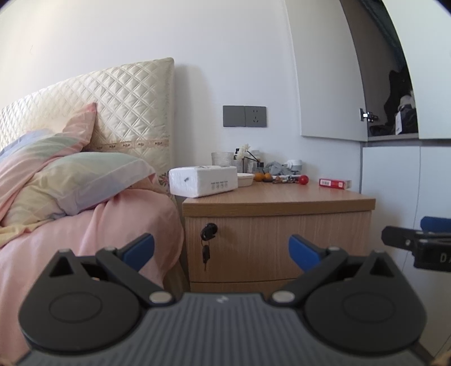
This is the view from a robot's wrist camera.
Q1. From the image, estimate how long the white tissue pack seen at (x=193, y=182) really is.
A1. 156 millimetres or so.

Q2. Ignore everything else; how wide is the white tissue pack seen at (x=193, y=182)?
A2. My estimate is 59 millimetres.

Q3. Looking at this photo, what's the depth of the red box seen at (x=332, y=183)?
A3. Estimated at 516 millimetres.

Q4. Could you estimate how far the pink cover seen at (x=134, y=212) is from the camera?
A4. 396 millimetres, roughly.

